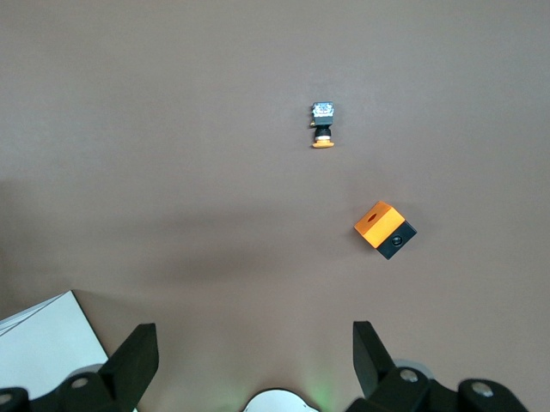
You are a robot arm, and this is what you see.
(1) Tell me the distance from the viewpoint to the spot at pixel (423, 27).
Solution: 57.9 cm
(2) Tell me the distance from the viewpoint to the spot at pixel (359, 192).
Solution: 63.4 cm
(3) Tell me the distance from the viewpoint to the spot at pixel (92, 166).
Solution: 63.4 cm
